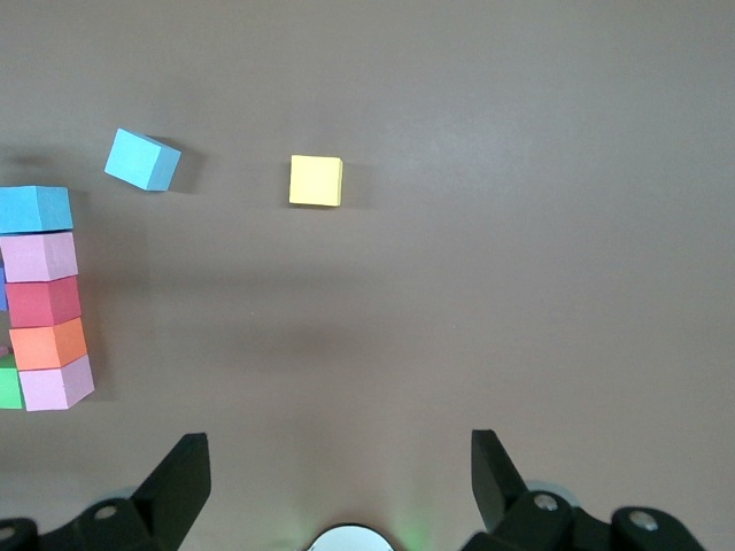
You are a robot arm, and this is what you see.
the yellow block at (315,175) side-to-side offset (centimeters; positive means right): -6
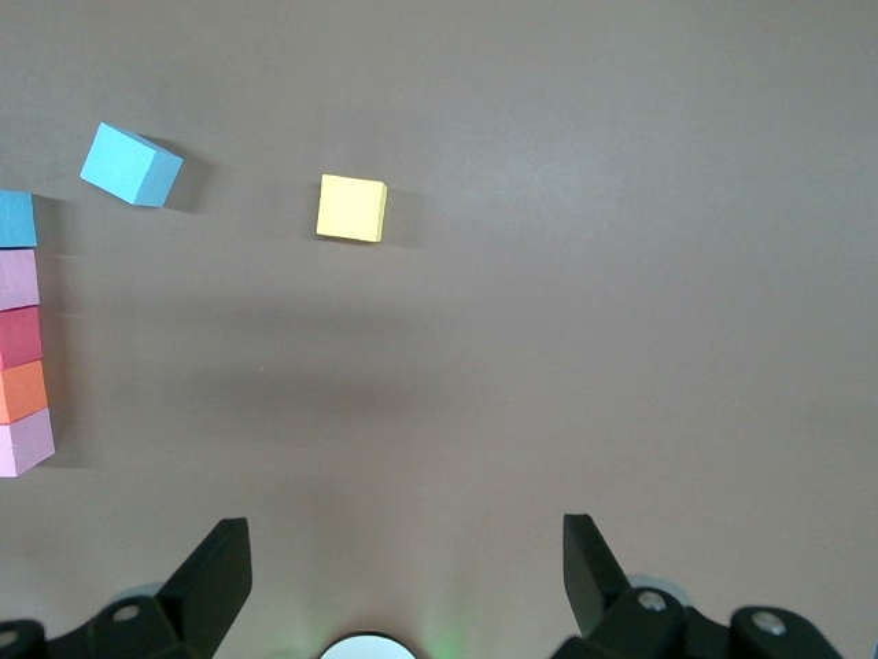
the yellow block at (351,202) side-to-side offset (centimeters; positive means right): -8
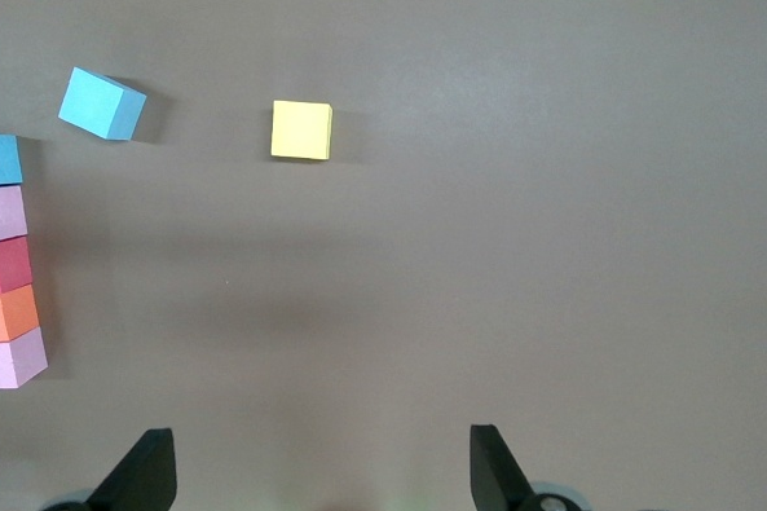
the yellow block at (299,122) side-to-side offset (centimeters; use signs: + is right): -5
